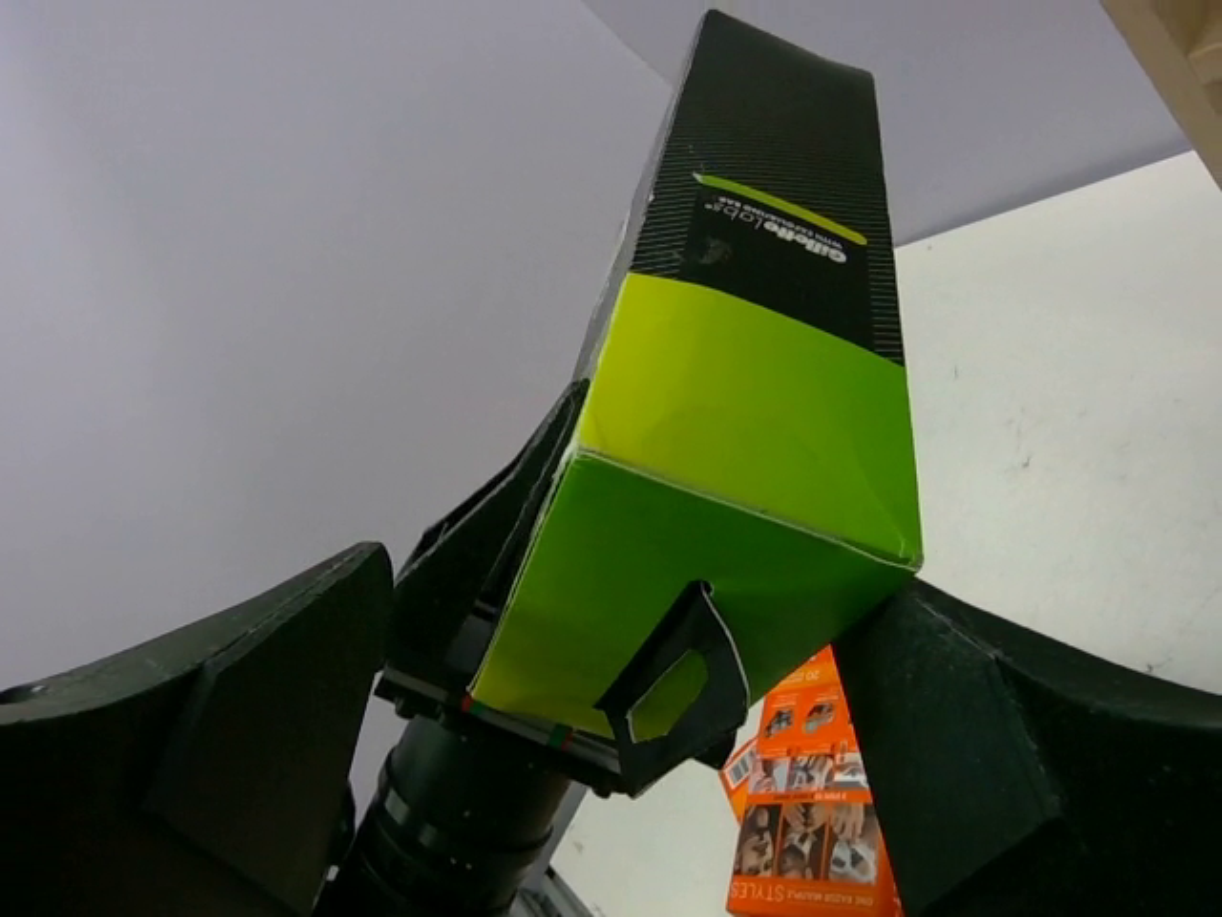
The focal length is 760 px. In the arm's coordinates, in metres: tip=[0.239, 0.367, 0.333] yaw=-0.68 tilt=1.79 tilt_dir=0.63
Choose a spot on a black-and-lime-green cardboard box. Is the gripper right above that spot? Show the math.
Black-and-lime-green cardboard box: pixel (739, 453)
Where the gripper would land: below the picture
Offset right in the picture: about 0.043 m
Offset up in the picture: about -0.026 m (as if seen from straight overhead; perspective puts the point's pixel above the landing spot)
Picture right, in the arm's axes = (cos(yaw), sin(yaw)) = (cos(-0.68), sin(-0.68)) = (0.778, -0.629)
Picture up, in the arm's axes = (-sin(yaw), cos(yaw)) = (0.629, 0.778)
Move = offset right * picture right + offset up * picture up = 0.043 * (0.778, -0.629) + (-0.026) * (0.629, 0.778) = (0.017, -0.047) m
New position = tip + move = (0.239, 0.367) + (0.017, -0.047) = (0.256, 0.320) m
Length of the move = sqrt(0.017^2 + (-0.047)^2) = 0.050 m
Lined up (within 0.02 m)? 0.050 >= 0.02, so no
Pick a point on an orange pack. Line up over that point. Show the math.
Orange pack: pixel (808, 851)
Where the gripper would land: below the picture
Offset right in the picture: about -0.147 m
Offset up in the picture: about 0.119 m
Picture right, in the arm's axes = (cos(yaw), sin(yaw)) = (cos(-0.68), sin(-0.68)) = (0.778, -0.629)
Picture up, in the arm's axes = (-sin(yaw), cos(yaw)) = (0.629, 0.778)
Move = offset right * picture right + offset up * picture up = -0.147 * (0.778, -0.629) + 0.119 * (0.629, 0.778) = (-0.040, 0.185) m
New position = tip + move = (0.239, 0.367) + (-0.040, 0.185) = (0.199, 0.552) m
Length of the move = sqrt((-0.040)^2 + 0.185^2) = 0.189 m
Lined up already (within 0.02 m)? 0.189 >= 0.02, so no
